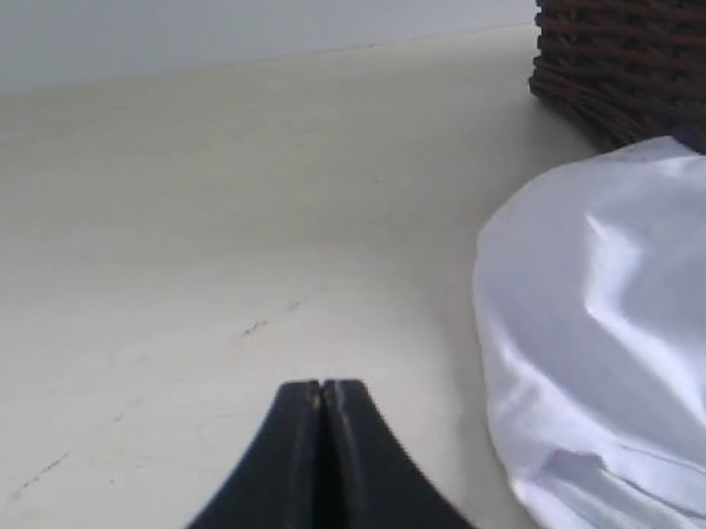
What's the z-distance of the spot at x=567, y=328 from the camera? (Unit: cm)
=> 33.8 centimeters
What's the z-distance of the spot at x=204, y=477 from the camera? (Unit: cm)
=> 30.8 centimeters
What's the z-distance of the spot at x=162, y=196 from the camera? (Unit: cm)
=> 48.6 centimeters
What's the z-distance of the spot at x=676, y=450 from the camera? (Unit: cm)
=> 29.9 centimeters
